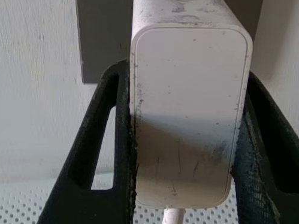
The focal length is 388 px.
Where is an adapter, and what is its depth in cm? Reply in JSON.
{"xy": [189, 67], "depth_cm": 9.5}
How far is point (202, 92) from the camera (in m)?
0.098
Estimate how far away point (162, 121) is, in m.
0.103
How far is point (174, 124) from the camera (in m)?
0.103
